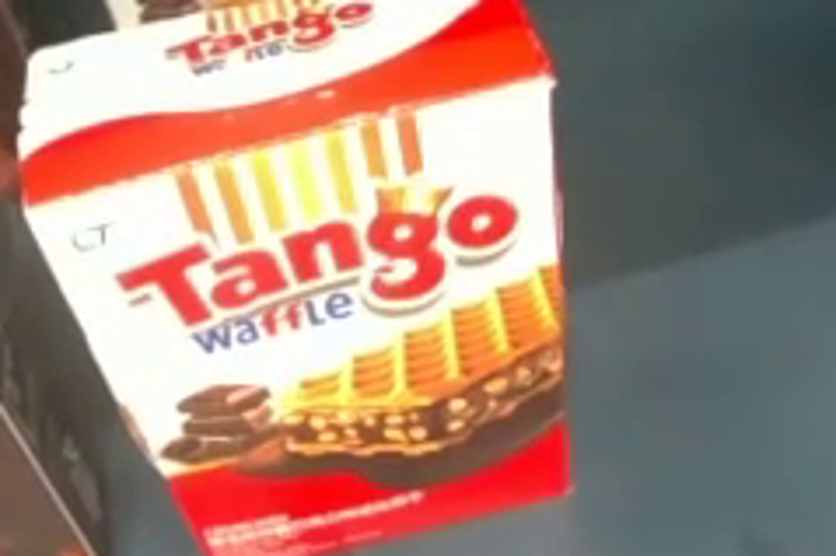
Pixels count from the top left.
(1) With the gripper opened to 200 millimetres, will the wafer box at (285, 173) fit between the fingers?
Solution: Yes.
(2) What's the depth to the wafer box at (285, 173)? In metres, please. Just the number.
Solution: 0.208
